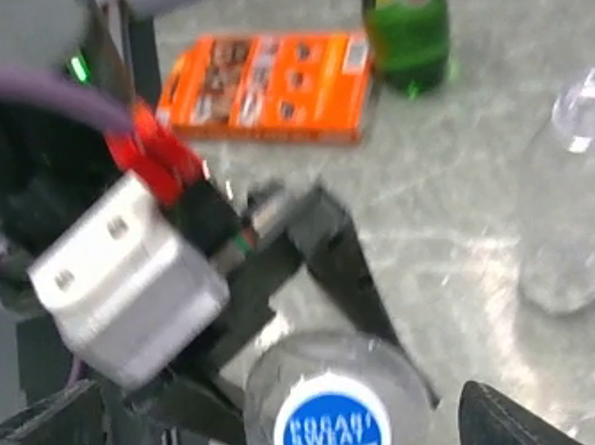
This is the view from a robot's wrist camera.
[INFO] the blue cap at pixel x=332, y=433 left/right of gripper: right
